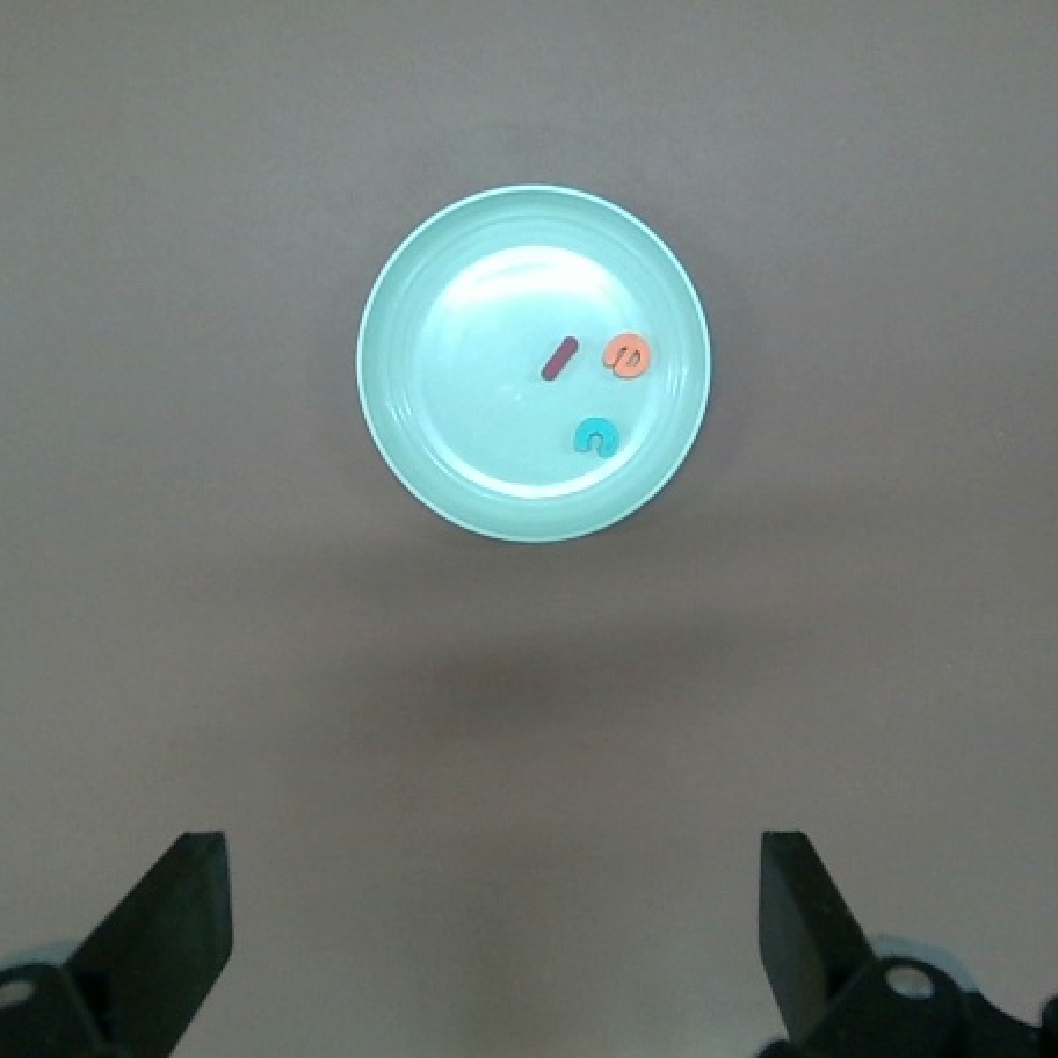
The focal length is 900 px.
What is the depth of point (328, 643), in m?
0.555
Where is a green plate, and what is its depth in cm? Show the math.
Pixel: (479, 388)
Opposite edges: (356, 364), (711, 364)
Apparent span = 711 - 356 = 355 px
Real span ≈ 19.9 cm
Depth = focal length * real span / apparent span = 900 * 19.9 / 355 = 50.5 cm
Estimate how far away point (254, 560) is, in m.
0.545
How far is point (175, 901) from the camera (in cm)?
12.9
